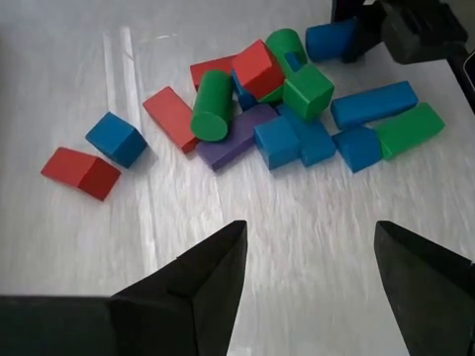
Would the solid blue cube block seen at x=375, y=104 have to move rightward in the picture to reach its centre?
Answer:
no
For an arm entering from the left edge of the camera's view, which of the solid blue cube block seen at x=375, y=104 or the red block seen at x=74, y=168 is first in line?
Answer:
the red block
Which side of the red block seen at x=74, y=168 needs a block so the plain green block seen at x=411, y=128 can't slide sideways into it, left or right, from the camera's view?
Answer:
right
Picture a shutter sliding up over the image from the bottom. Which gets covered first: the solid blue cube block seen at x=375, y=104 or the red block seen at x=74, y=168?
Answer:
the red block
